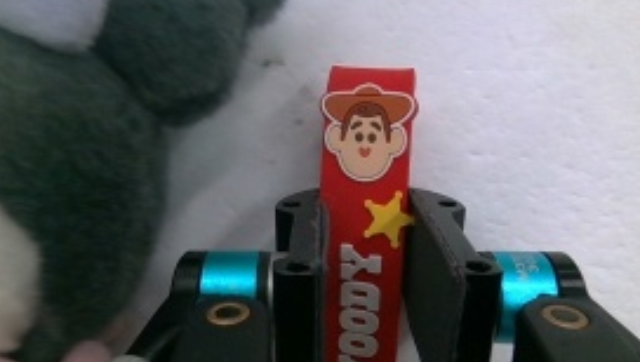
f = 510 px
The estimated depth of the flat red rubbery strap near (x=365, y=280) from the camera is 87 mm.
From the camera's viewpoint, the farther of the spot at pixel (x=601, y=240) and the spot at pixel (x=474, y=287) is the spot at pixel (x=601, y=240).
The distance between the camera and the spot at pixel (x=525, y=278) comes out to 76 mm.
